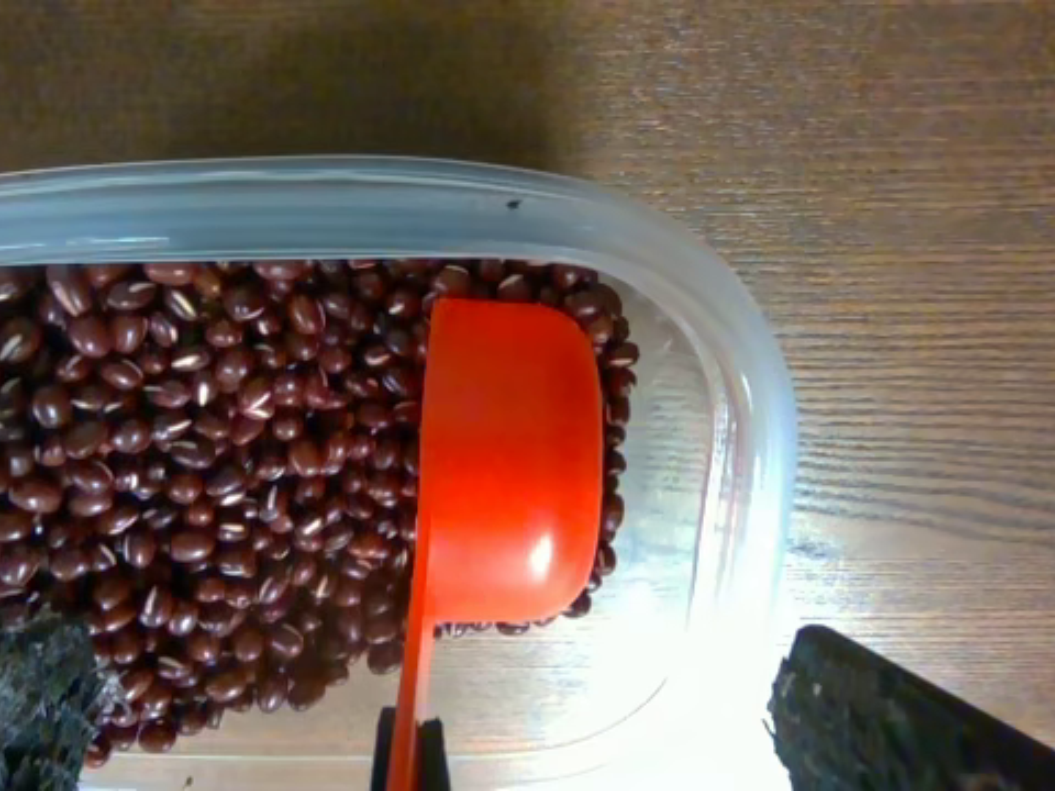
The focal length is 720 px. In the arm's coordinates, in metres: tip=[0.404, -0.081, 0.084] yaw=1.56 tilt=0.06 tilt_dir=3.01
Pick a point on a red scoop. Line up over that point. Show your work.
Red scoop: at (506, 460)
Where the gripper would land: (445, 575)
Error right in the image ≈ 0.010 m
Error up in the image ≈ 0.018 m
Image right, in the arm's axes = (cos(yaw), sin(yaw)) = (cos(1.56), sin(1.56)) = (0.011, 1.000)
Image up, in the arm's axes = (-sin(yaw), cos(yaw)) = (-1.000, 0.011)
Move = error right * image right + error up * image up = 0.010 * (0.011, 1.000) + 0.018 * (-1.000, 0.011) = (-0.018, 0.010) m
New position = tip + move = (0.404, -0.081) + (-0.018, 0.010) = (0.386, -0.071) m
Length of the move = sqrt((-0.018)^2 + 0.010^2) = 0.021 m
Lined up already (within 0.02 m)? 0.021 >= 0.02, so no
